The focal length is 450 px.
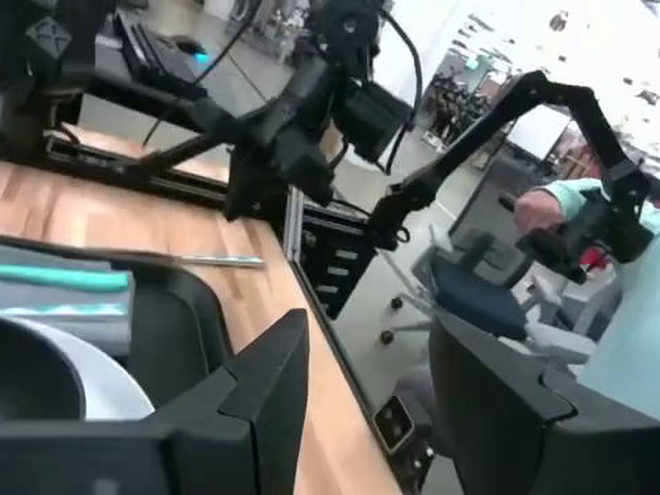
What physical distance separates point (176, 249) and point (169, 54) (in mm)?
763

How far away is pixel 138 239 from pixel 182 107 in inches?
22.18

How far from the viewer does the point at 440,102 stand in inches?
215.95

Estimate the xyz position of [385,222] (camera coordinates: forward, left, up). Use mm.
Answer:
(905, -112, 51)

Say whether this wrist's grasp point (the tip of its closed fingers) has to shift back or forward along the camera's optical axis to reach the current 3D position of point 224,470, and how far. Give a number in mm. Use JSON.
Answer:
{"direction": "back", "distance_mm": 63}

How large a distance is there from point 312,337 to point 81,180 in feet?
1.339

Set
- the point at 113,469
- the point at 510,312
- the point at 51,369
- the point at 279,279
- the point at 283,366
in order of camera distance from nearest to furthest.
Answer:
the point at 113,469
the point at 283,366
the point at 51,369
the point at 279,279
the point at 510,312

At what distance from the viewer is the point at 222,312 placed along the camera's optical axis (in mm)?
495

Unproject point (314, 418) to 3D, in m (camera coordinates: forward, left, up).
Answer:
(0.442, 0.016, -0.171)

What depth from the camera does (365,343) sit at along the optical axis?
2.168 metres

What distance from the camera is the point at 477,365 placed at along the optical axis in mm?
78

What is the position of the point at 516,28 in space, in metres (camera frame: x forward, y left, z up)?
(5.443, -2.278, 2.686)

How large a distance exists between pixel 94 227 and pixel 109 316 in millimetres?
199

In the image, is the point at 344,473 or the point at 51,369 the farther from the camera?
the point at 344,473

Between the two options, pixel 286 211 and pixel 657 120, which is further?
pixel 657 120

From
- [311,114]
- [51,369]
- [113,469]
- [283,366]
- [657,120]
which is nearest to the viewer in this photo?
[113,469]

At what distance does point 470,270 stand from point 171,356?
6.988 ft

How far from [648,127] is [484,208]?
3.592m

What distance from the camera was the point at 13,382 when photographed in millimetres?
281

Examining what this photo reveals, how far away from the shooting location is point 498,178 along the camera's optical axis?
2469mm

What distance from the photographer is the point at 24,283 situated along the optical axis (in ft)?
1.335

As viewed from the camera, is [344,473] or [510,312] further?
[510,312]

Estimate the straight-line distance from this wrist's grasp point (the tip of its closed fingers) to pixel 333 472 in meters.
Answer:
0.341

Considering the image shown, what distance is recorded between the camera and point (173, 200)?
722 millimetres

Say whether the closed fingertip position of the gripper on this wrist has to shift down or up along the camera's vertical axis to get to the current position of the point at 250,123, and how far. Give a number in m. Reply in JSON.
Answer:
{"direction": "up", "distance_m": 0.149}

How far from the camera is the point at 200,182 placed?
0.779m

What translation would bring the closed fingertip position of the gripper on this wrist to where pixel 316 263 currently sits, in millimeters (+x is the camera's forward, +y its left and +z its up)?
(758, 36, -11)
